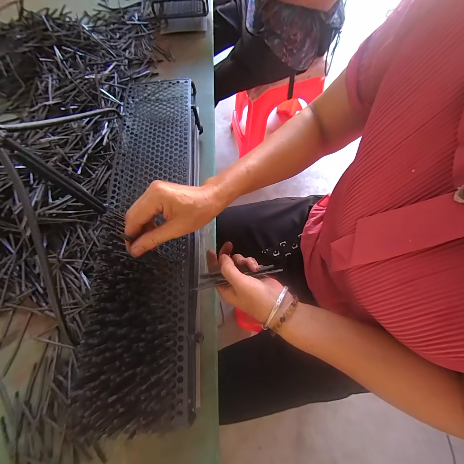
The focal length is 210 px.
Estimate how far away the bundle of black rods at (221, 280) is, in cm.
30.0
